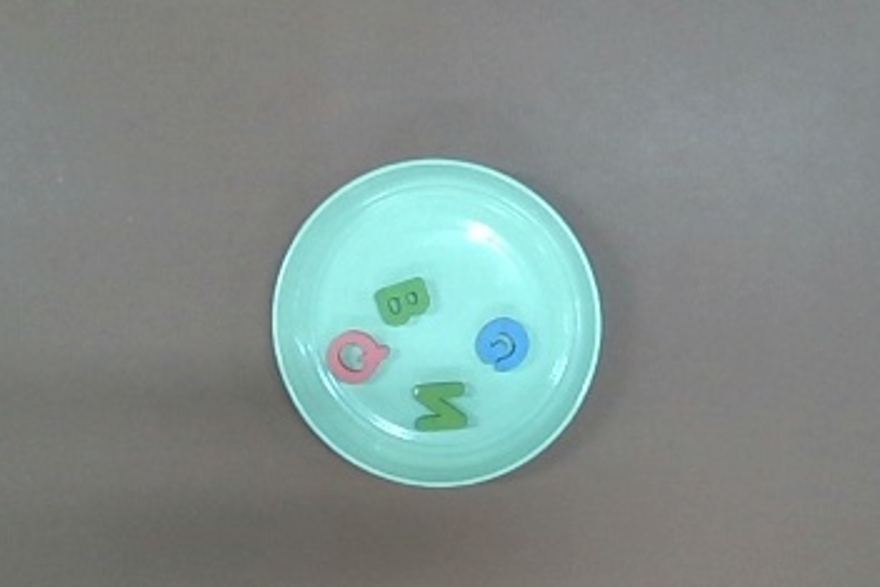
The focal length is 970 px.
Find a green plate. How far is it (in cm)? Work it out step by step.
Location: (436, 303)
Endpoints: (273, 323), (601, 323)
Size in pixels = 601 - 273 = 328 px
Actual size ≈ 19.7 cm
Depth = focal length · actual size / size in pixels = 970 · 19.7 / 328 = 58.3 cm
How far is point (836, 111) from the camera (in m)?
0.582
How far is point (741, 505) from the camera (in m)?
0.620
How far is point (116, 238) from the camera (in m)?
0.603
